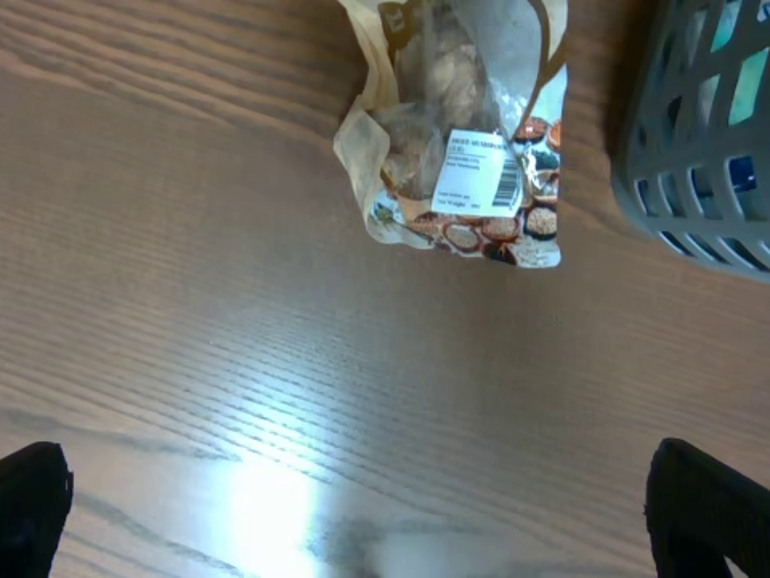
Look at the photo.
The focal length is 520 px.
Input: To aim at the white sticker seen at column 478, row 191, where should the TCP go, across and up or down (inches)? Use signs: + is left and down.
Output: (-3.2, -0.1)
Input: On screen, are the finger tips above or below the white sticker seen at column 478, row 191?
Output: Below
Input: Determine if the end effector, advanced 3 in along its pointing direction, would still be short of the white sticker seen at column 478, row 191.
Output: Yes
